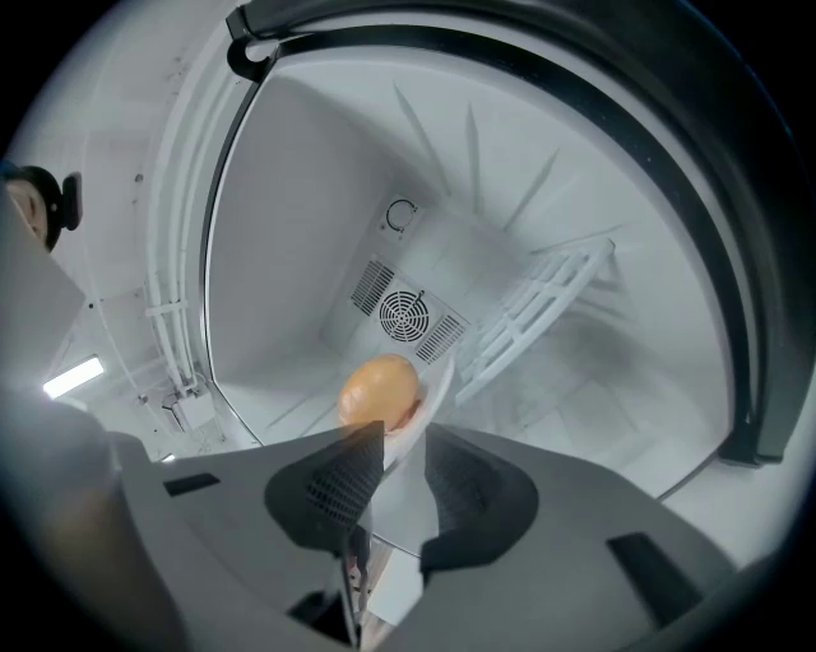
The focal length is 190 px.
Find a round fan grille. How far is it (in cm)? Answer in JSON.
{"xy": [403, 311], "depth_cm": 29.7}
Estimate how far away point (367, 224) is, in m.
0.27
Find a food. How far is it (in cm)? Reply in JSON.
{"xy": [384, 390], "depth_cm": 14.8}
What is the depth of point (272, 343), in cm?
28.0
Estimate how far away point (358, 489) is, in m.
0.08
